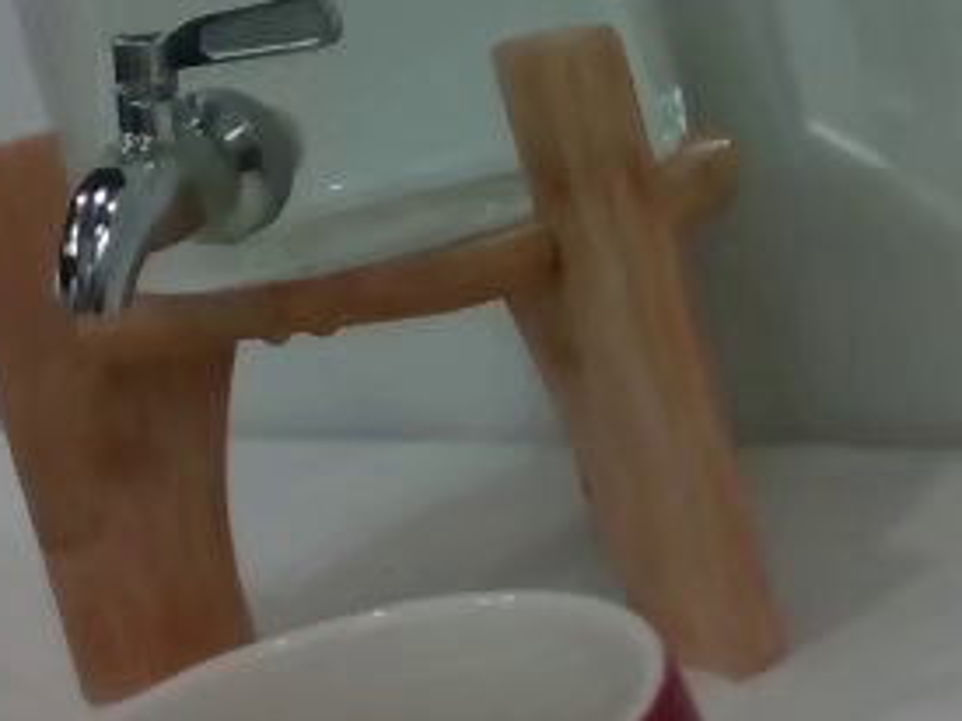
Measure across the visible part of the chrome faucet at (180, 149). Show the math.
Actual size: about 3.9 cm
Opposite edges: (121, 134), (290, 178)
Apparent size = sqrt((290 - 121)^2 + (178 - 134)^2) = 175 px
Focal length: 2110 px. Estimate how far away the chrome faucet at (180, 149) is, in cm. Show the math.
Distance = focal length * actual size / apparent size = 2110 * 3.9 / 175 = 47.0 cm
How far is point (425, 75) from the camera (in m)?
0.471
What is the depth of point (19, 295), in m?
0.521
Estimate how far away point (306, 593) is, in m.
0.591
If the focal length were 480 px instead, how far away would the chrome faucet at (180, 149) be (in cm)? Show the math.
Distance = focal length * actual size / apparent size = 480 * 3.9 / 175 = 10.7 cm
